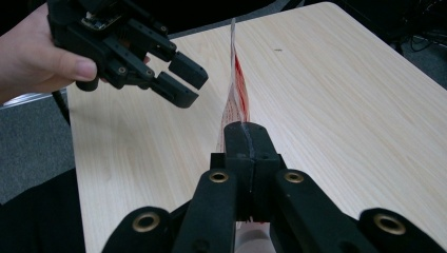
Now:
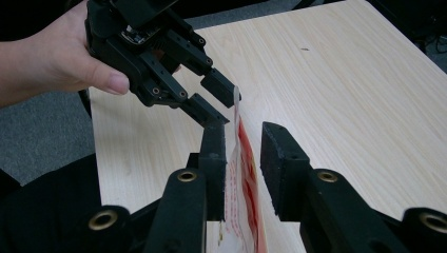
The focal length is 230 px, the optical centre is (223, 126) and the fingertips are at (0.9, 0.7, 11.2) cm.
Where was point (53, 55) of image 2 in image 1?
[19, 49]
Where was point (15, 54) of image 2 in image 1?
out of view
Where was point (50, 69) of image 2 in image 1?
[17, 63]
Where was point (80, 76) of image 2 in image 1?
[47, 65]
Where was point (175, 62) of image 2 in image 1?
[142, 51]
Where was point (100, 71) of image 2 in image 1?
[66, 58]
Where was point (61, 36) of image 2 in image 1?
[26, 32]
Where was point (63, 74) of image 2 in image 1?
[31, 67]
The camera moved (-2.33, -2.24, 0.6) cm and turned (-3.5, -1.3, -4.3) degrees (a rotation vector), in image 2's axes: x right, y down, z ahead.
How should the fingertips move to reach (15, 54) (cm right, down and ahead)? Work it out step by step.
In image 1: out of view, so can't triangulate
Estimated depth ≈ 19.4 cm
Right of the camera ≈ -17.7 cm
Down from the camera ≈ -6.1 cm
From the fingertips = (right, down, depth) − fingertips = (-17.7, -6.1, 19.4) − (0.9, 0.7, 11.2) = (-18.6, -6.8, 8.2) cm
Between the fingers? no
